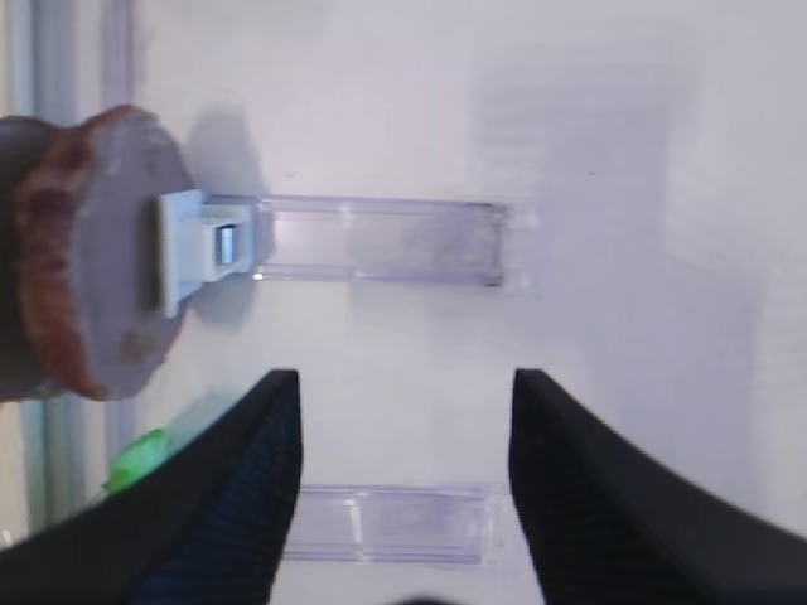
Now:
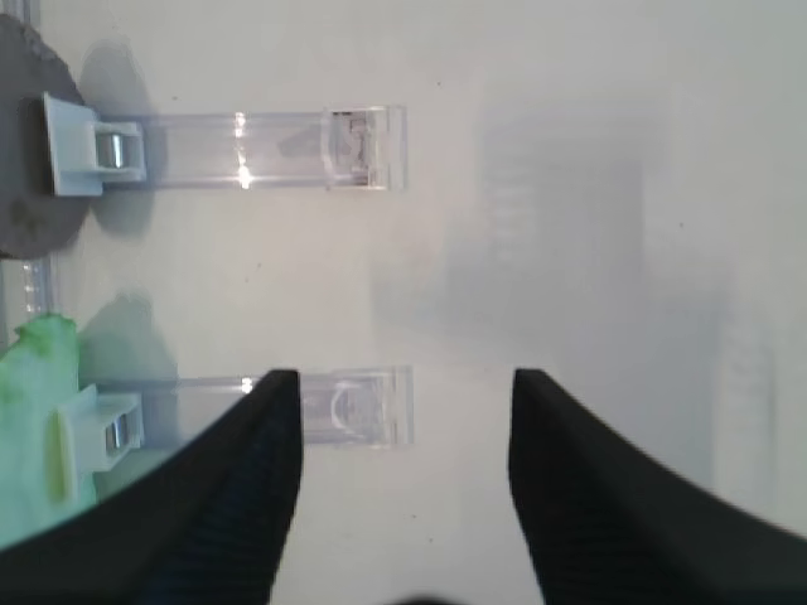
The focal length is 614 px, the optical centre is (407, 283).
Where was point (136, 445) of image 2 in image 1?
hidden
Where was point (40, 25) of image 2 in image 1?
[138, 80]
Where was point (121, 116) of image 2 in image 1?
[231, 196]
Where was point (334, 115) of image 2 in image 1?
[469, 206]
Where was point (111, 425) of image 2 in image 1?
hidden
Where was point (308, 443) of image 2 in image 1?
[404, 557]
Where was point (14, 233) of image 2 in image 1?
[126, 369]
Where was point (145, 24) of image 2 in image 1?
[263, 90]
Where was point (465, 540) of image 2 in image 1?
out of view
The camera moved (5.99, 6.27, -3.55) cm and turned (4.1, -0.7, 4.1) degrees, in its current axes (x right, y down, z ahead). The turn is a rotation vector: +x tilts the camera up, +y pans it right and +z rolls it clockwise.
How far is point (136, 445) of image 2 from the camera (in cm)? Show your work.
Same point in image 1: hidden, so can't triangulate
Estimated depth ≈ 29.1 cm
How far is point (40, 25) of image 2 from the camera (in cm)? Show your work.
Same point in image 1: (138, 80)
Lens distortion: small
Without the rotation = (138, 80) rotated by (-4.1, 0.7, -4.1) degrees = (140, 147)
Parallax in y = 147 - 25 = 122 px
Pixels from centre = 147 - 283 = -136 px
Depth = (focal length × move down - pixels from centre × move ahead) / parallax = (614 × 6.27 - (-136) × (-3.55)) / 122 = (3849.78 - 482.8) / 122 = 3366.98 / 122 = 27.6 cm
